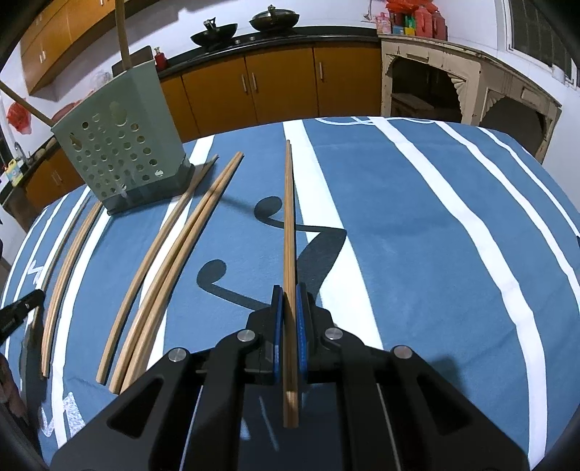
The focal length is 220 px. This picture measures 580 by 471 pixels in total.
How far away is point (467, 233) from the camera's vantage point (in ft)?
0.469

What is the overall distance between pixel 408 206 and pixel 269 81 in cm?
124.0

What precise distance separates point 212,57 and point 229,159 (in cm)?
114.3

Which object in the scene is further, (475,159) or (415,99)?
(415,99)

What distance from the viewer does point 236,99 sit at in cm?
111.2

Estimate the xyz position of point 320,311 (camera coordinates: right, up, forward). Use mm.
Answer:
(14, -34, 95)

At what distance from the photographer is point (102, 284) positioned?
5.93 inches

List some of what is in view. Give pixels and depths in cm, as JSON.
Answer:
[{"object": "holder", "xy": [123, 155], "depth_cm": 16.8}]

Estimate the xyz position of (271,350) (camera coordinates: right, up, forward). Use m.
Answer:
(-0.006, -0.041, 0.072)

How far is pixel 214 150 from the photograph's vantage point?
27.1cm

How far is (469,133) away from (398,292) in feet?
1.180

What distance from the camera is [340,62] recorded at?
3.181 ft

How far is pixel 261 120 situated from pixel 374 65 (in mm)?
788

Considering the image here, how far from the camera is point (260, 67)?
97.3 centimetres

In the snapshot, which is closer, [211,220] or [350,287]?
[350,287]

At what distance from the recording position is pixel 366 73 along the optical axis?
1.014 meters

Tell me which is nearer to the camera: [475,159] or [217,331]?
[217,331]

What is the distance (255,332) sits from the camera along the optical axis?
0.253 feet
